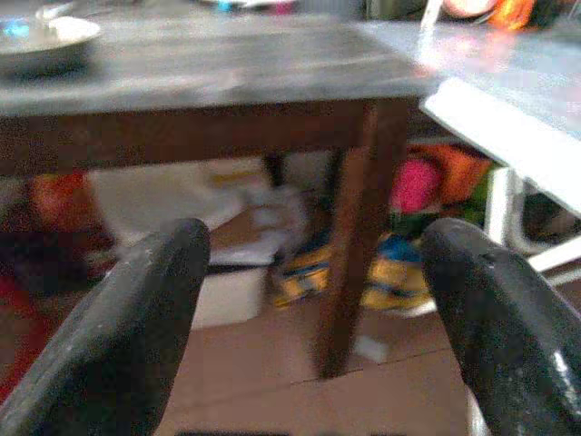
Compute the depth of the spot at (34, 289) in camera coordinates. 976 mm.
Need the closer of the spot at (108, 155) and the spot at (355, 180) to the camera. The spot at (108, 155).
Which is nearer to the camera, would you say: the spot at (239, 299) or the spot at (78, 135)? The spot at (78, 135).
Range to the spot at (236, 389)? 843 mm.
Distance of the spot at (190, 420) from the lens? 792 mm.
